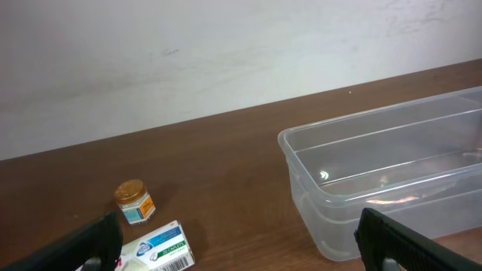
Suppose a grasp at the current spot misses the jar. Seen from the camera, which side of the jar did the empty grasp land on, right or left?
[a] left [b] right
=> b
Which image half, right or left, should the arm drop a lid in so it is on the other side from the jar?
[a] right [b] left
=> a
